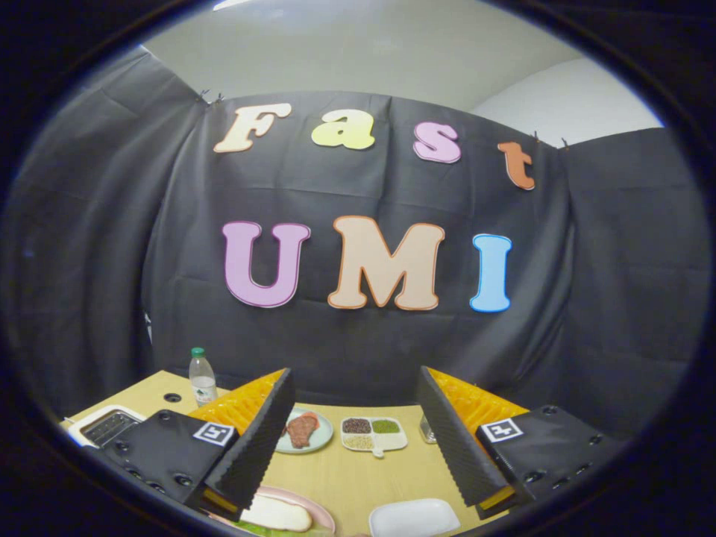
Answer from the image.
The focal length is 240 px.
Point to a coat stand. I can't spot any coat stand.
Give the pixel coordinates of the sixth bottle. This image doesn't seem to have a sixth bottle in it.
